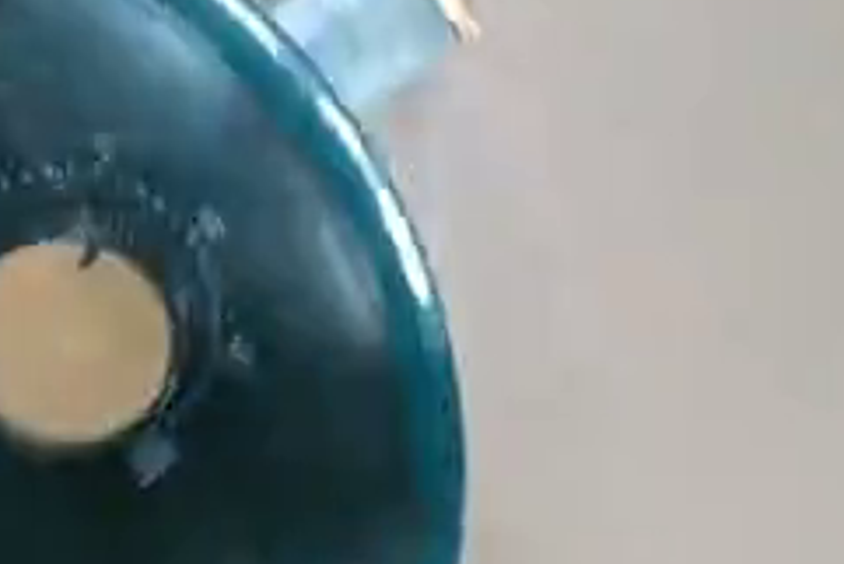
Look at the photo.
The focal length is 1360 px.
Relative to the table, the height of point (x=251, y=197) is 262 millimetres.
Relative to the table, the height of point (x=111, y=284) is 282 millimetres.
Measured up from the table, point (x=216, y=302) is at 262 millimetres.
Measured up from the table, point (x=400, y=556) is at 261 millimetres.
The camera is 470 millimetres above the table.
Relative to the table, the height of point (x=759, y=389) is 0 millimetres.
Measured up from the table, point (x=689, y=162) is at 0 millimetres.
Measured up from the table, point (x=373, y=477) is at 261 millimetres.
